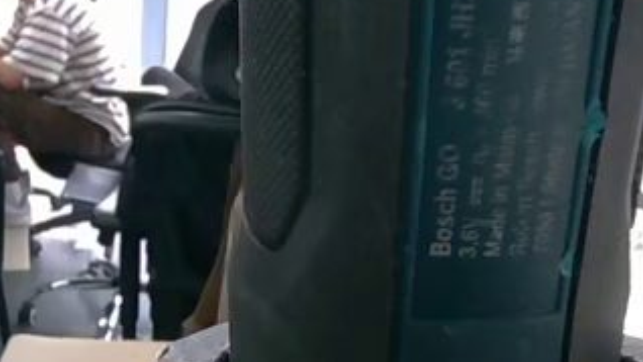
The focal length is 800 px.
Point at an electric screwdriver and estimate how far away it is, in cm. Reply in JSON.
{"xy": [455, 37], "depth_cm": 5.6}
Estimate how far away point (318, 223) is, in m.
0.062
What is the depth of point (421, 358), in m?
0.063
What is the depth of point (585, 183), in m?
0.061
